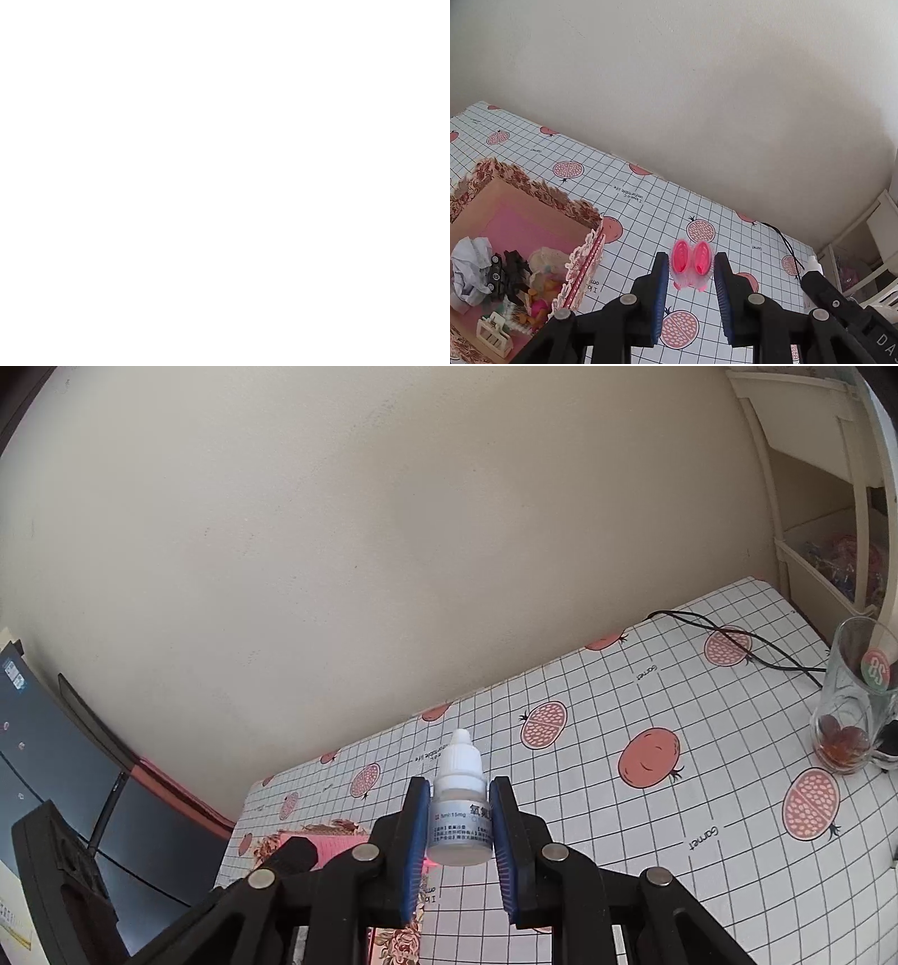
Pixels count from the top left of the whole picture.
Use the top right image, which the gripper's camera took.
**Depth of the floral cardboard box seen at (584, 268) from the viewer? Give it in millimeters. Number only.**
224

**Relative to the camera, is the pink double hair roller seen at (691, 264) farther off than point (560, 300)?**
No.

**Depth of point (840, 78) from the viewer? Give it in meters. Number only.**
0.337

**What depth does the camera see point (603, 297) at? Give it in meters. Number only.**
0.280

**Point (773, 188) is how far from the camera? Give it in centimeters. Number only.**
54.1

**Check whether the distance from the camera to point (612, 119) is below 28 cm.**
No.

